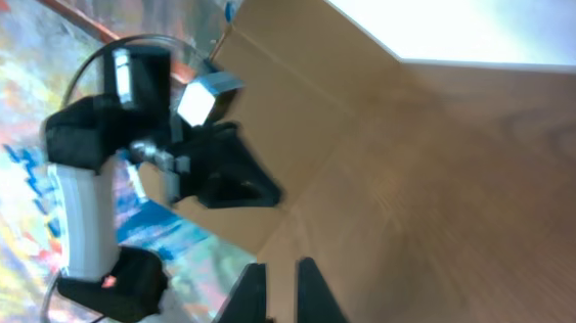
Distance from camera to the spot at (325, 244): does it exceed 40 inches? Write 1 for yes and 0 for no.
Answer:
0
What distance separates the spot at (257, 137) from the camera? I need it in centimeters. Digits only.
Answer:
105.0
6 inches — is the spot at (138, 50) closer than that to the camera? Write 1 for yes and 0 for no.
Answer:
0
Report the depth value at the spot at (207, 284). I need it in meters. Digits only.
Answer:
1.215
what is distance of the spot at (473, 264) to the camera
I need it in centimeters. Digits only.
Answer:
45.9
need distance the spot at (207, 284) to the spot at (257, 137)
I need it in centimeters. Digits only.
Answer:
59.6
